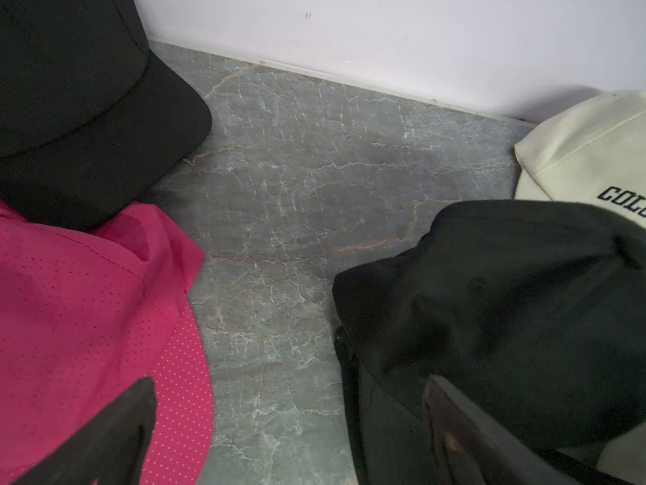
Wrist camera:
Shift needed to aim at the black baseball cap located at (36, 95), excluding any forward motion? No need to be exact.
Left by 18 cm; up by 9 cm
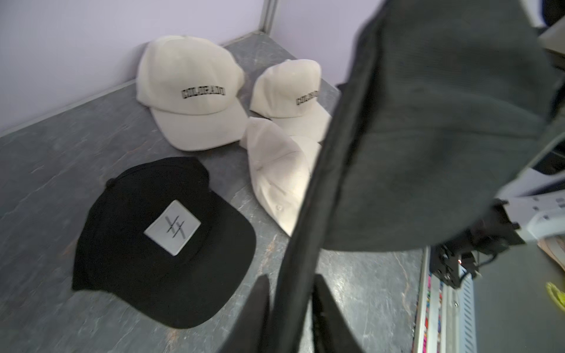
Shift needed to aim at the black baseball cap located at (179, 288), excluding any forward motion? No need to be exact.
Left by 14 cm; down by 15 cm
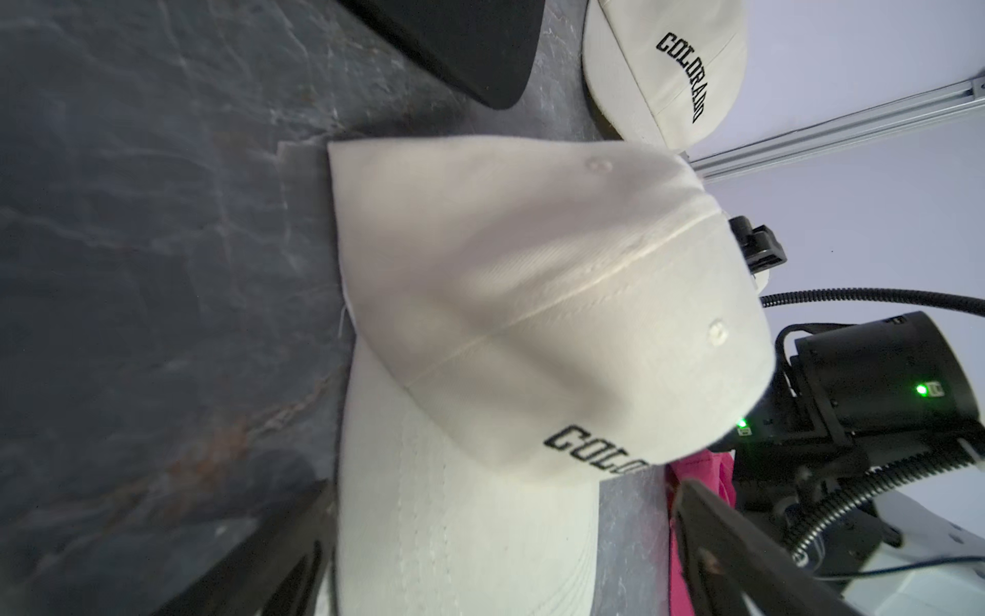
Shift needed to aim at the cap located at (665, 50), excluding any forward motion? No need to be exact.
Right by 13 cm; up by 13 cm
